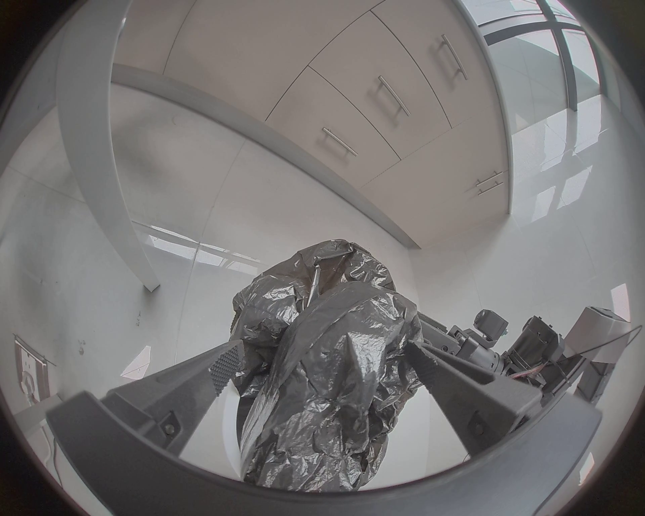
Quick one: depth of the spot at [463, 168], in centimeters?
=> The camera is 55.4 centimeters from the spot at [463, 168].
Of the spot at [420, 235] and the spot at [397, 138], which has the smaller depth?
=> The spot at [397, 138], I think.
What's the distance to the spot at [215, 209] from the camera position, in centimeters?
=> Approximately 38.4 centimeters.
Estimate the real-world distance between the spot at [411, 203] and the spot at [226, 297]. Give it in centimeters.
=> Best guess: 85.9 centimeters.
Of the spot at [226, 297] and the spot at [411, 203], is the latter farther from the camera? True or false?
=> true
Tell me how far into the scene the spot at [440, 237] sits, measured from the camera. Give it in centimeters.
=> That's 103.8 centimeters.
